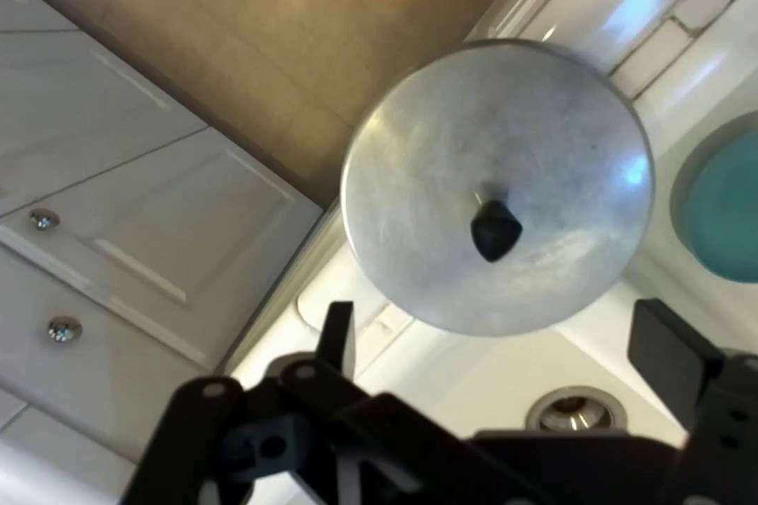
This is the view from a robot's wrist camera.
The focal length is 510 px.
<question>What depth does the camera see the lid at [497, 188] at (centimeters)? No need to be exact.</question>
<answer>23 cm</answer>
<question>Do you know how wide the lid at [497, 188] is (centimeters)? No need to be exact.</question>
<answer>14 cm</answer>
